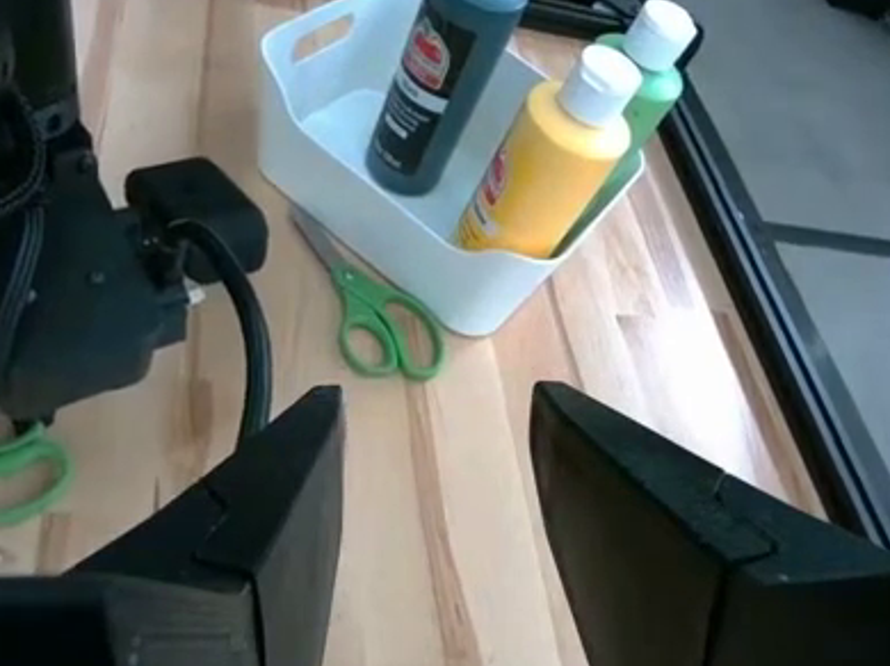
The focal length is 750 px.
pre-approach gripper alignment for the white tub at (x=338, y=110) (centimeters; count right and up as positive) = -3.9, 0.2
forward distance from the jaw tips along the approach axis to the white tub at (x=338, y=110) (centimeters) = 40.3
